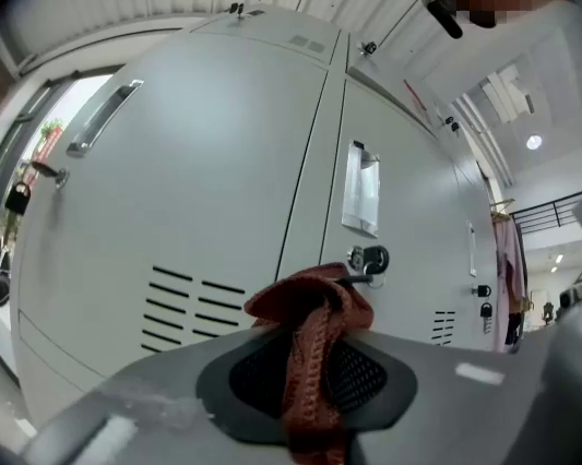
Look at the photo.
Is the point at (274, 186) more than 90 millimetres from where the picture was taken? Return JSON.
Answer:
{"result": true}
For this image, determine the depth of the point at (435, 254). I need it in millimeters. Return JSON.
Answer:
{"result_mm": 173}
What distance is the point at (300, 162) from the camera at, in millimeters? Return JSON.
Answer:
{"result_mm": 142}
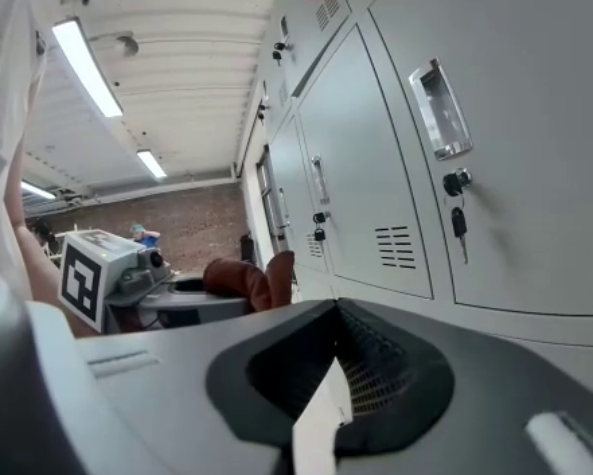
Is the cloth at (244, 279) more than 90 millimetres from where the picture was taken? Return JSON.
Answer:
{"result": true}
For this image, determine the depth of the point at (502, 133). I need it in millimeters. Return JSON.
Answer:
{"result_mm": 101}
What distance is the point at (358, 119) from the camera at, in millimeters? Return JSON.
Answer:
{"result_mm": 264}
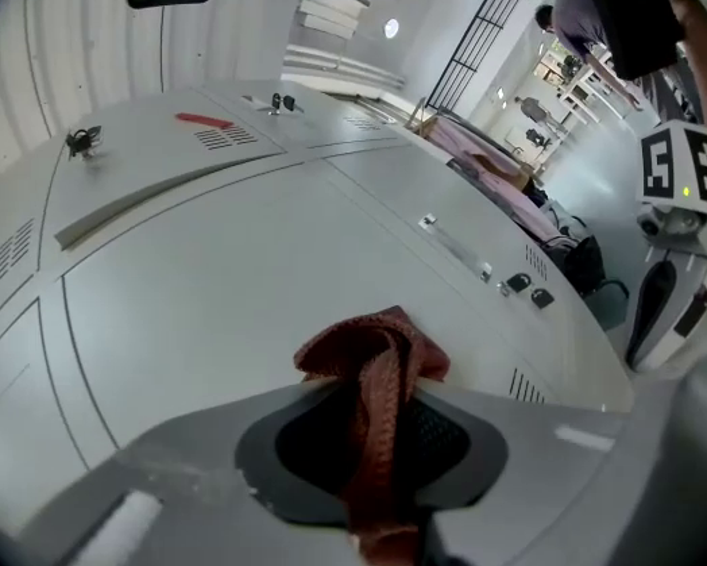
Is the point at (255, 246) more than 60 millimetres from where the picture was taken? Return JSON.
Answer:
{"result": true}
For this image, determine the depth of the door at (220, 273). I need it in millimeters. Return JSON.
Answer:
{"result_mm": 125}
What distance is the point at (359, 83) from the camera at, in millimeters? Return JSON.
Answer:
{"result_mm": 3396}
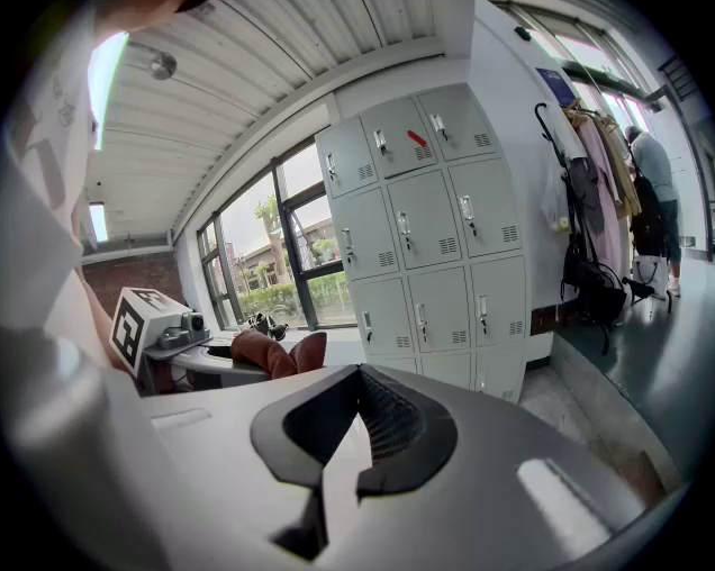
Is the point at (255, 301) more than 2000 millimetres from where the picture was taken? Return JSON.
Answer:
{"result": true}
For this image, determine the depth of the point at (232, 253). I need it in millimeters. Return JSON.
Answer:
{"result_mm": 2615}
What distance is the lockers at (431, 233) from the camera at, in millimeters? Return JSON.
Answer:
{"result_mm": 712}
